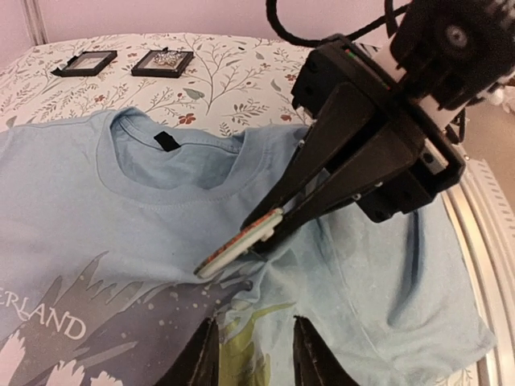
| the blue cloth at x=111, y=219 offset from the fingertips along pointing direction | 9.5 cm |
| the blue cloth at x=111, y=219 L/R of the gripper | left |
